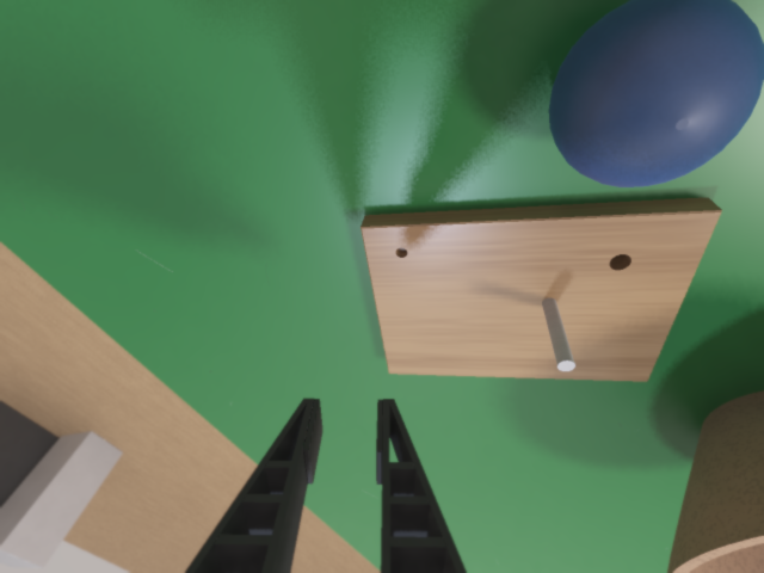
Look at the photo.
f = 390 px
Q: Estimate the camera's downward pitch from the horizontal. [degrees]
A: 50 degrees.
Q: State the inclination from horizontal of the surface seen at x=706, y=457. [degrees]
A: 59 degrees.
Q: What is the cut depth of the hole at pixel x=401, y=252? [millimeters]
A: 3 mm.
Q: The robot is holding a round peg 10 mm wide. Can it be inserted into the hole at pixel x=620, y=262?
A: No.
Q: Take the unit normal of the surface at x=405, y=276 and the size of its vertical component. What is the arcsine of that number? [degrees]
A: 90 degrees.
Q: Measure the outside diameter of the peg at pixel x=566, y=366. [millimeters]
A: 5 mm.
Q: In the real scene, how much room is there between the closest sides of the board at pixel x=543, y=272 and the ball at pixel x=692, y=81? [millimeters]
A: 19 mm.
